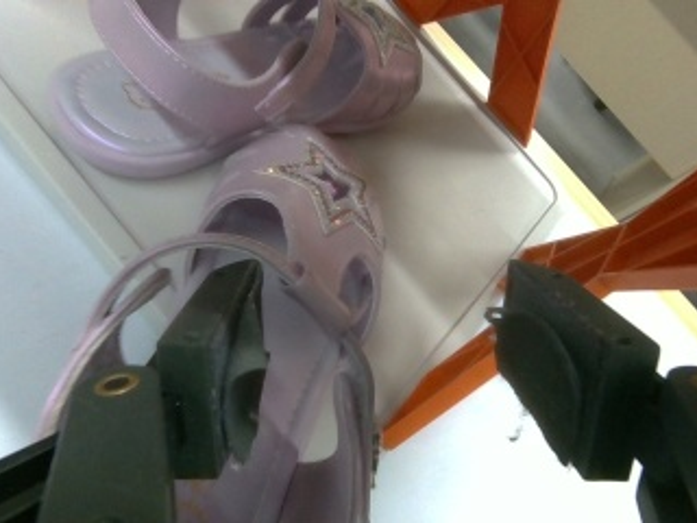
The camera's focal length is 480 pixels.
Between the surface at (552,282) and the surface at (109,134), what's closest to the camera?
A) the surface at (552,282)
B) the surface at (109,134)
A
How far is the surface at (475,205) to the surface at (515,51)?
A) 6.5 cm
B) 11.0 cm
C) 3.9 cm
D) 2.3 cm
B
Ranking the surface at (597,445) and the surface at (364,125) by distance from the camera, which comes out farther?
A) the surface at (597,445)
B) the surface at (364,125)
B
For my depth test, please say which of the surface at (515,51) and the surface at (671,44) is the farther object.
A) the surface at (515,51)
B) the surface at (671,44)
B
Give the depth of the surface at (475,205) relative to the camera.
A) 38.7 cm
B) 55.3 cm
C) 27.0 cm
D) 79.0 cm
C
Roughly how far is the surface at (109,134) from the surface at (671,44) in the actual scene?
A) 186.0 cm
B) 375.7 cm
A
